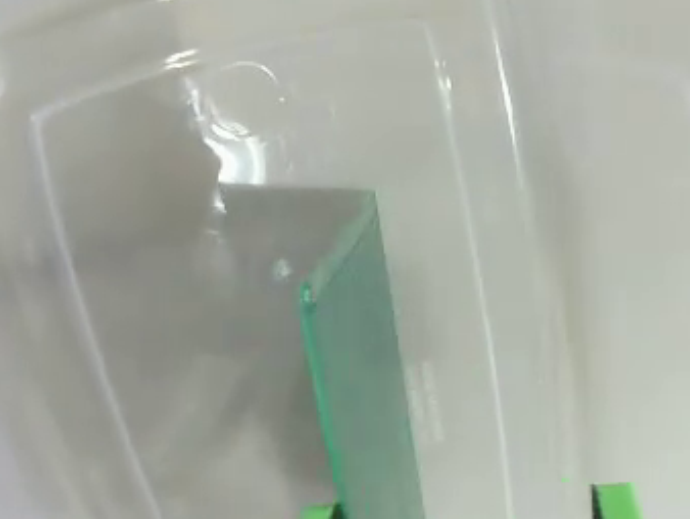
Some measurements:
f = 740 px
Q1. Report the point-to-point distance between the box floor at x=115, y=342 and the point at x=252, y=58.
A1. 87 mm

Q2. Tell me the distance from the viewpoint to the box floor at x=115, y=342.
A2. 203 mm

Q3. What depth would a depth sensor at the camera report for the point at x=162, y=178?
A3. 197 mm

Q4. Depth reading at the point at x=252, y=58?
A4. 196 mm

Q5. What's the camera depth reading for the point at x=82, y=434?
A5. 206 mm

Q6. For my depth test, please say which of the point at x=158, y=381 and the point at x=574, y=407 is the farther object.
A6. the point at x=574, y=407

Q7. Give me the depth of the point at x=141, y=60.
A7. 188 mm

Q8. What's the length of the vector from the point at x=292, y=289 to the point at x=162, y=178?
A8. 49 mm

